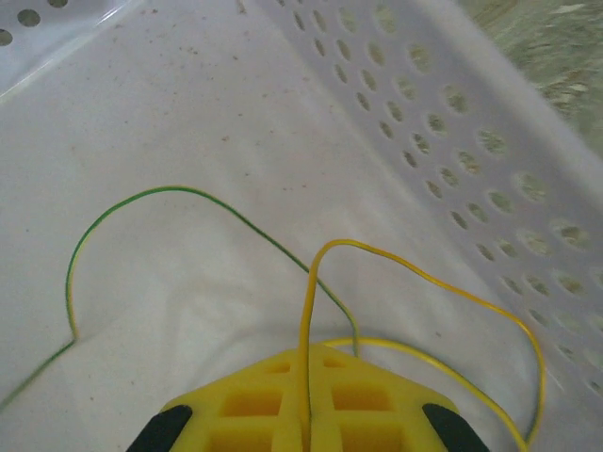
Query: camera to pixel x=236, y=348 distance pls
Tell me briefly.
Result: That's 154 millimetres.
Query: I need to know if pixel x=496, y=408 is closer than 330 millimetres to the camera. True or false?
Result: True
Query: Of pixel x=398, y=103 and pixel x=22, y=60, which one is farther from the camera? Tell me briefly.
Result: Looks like pixel x=22, y=60.
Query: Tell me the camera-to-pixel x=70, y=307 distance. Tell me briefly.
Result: Looks like 160 millimetres.
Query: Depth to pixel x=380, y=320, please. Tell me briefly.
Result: The depth is 152 millimetres.
